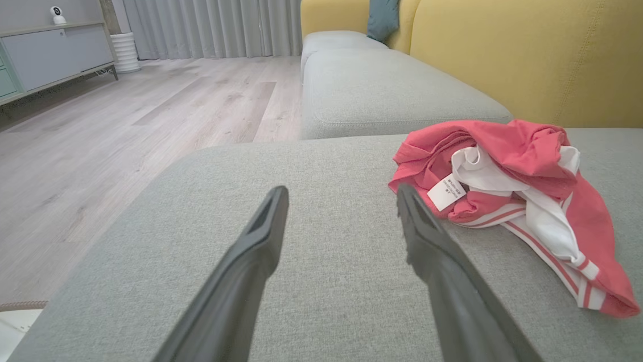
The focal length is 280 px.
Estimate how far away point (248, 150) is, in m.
0.469
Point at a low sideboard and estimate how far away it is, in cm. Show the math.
Pixel: (33, 60)
Edge pixels: (36, 28), (46, 87)
Apparent size = √((46 - 36)² + (87 - 28)²) = 60 px
Actual size ≈ 38.2 cm
Distance from the camera = focal length · actual size / apparent size = 280 · 38.2 / 60 = 178.3 cm
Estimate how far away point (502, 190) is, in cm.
25.7
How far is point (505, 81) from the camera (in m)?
0.812
